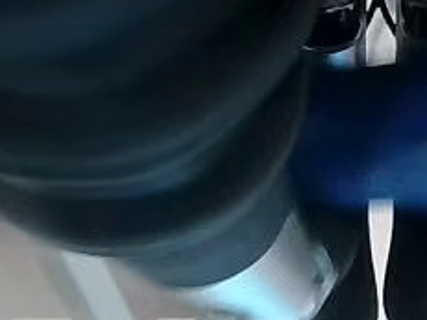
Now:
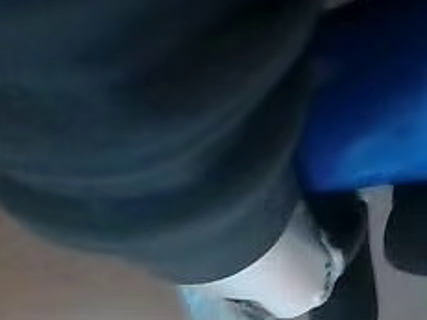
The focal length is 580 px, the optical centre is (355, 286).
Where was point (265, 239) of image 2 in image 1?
on the gripper
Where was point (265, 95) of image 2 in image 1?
on the gripper
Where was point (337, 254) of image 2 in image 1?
on the gripper
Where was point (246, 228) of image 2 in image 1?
on the gripper
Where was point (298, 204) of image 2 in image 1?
on the gripper
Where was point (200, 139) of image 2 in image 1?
on the gripper
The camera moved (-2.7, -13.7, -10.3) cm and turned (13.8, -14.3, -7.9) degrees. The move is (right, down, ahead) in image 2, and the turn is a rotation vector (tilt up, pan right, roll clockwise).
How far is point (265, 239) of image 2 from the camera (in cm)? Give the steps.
Same point in image 1: it moves with the camera, so can't triangulate
Depth by eye: about 9.0 cm
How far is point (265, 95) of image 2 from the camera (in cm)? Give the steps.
Same point in image 1: it moves with the camera, so can't triangulate
Depth by eye: about 7.2 cm
